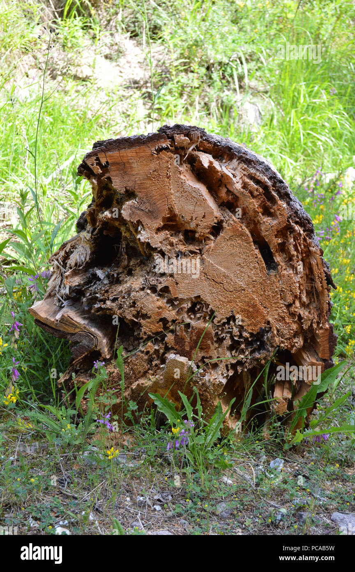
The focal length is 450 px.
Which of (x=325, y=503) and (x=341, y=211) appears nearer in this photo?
(x=325, y=503)

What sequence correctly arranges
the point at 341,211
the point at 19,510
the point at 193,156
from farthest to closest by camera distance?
the point at 341,211
the point at 193,156
the point at 19,510

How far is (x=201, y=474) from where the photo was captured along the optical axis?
2078mm

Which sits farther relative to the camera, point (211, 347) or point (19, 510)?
point (211, 347)

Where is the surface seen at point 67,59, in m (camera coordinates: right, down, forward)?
(-1.40, -2.88, 5.75)

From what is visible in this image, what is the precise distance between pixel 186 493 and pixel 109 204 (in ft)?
4.93

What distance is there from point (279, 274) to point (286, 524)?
115 cm

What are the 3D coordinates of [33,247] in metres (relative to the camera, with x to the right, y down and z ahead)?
(-0.95, -0.25, 2.97)

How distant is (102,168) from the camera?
87.9 inches

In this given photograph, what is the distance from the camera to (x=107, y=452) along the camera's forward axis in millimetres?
2131

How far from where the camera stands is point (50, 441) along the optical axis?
2.21 metres

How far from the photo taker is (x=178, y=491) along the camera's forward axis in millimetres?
2096

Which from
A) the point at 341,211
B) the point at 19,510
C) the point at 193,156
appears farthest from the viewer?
the point at 341,211

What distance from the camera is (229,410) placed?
2379mm

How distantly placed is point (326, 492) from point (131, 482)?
0.94m

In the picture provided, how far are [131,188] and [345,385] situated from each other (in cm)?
188

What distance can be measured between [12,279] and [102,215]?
39.9 inches

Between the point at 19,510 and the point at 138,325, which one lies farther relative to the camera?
the point at 138,325

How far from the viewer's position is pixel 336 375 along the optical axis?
237 cm

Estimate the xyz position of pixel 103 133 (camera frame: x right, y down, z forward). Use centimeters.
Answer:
(-82, -169, 500)

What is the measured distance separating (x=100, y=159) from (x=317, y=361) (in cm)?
154

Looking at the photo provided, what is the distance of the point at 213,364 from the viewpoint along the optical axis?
2.32 m

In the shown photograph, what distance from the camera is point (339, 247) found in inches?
162
